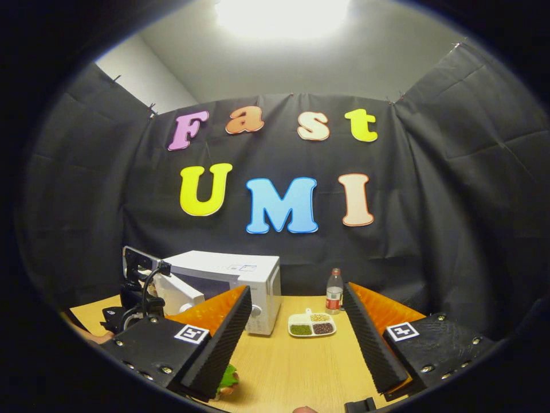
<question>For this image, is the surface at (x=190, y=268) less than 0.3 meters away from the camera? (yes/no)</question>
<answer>No</answer>
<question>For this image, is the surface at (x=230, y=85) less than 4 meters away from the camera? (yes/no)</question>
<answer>Yes</answer>
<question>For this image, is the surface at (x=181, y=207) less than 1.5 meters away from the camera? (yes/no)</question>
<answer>Yes</answer>
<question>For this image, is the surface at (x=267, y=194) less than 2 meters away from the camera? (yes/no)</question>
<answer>Yes</answer>
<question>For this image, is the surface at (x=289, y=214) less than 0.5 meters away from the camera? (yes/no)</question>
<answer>No</answer>
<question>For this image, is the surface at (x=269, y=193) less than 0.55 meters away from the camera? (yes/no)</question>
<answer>No</answer>
